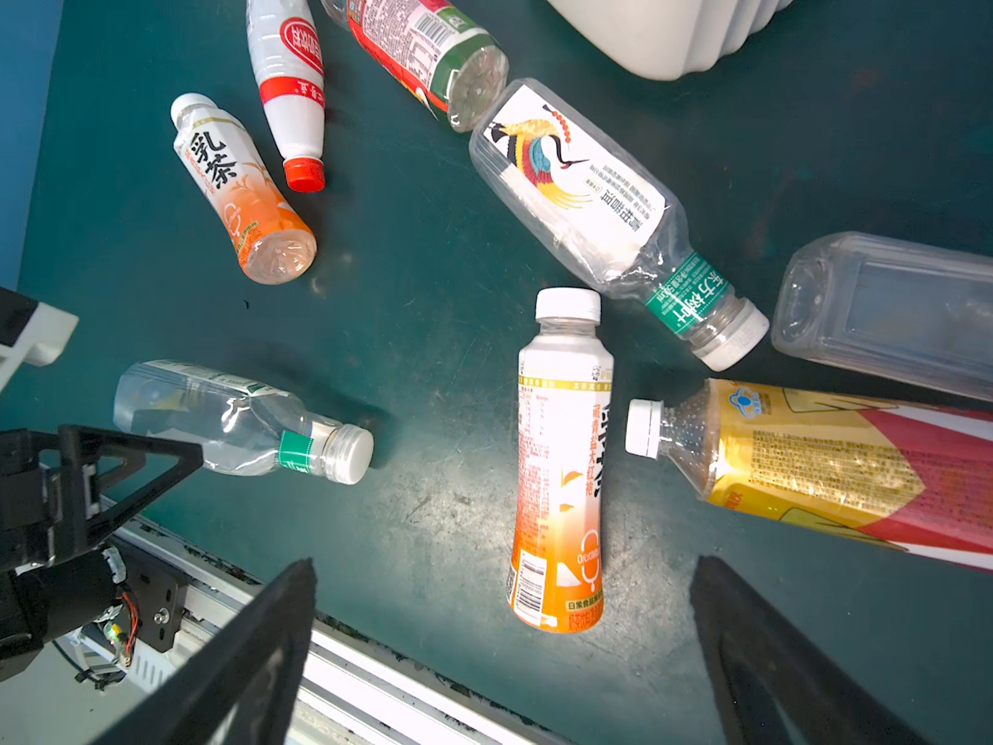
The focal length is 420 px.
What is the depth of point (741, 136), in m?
0.266
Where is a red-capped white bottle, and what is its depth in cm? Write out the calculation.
Pixel: (280, 29)
Edge pixels: (261, 99), (322, 88)
Apparent size = √((322 − 261)² + (99 − 88)²) = 62 px
True size ≈ 4.8 cm
Distance from the camera = focal length × true size ÷ apparent size = 420 × 4.8 ÷ 62 = 32.5 cm
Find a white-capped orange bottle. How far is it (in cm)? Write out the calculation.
Pixel: (214, 146)
Edge pixels: (178, 96), (294, 278)
Apparent size = √((294 − 178)² + (278 − 96)²) = 216 px
True size ≈ 18.9 cm
Distance from the camera = focal length × true size ÷ apparent size = 420 × 18.9 ÷ 216 = 36.7 cm
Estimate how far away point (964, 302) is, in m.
0.177
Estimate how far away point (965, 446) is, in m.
0.175
